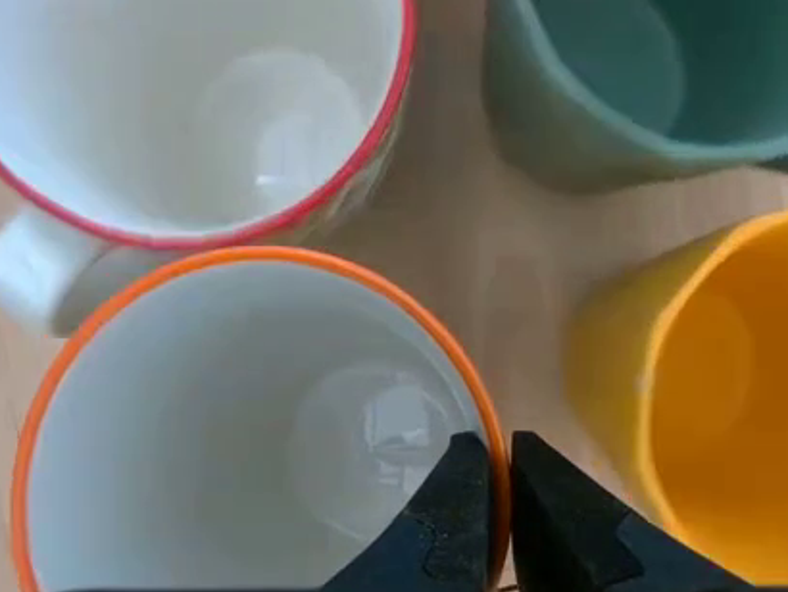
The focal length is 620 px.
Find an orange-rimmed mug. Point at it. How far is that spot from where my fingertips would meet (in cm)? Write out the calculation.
Where the fingertips would meet: pixel (505, 453), depth ≈ 10.9 cm
Orange-rimmed mug: pixel (262, 391), depth ≈ 13.8 cm
Forward = object depth - fingertip depth = 13.8 - 10.9 = 2.9 cm
Right of the fingertips ≈ -5.1 cm
Down from the fingertips ≈ -0.9 cm
Distance = sqrt(forward^2 + right^2 + down^2) = sqrt(2.9^2 + (-5.1)^2 + (-0.9)^2) = 5.9 cm
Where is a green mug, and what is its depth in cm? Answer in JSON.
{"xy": [646, 89], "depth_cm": 21.9}
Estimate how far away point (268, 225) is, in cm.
11.3
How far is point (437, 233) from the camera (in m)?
0.221
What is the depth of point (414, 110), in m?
0.218
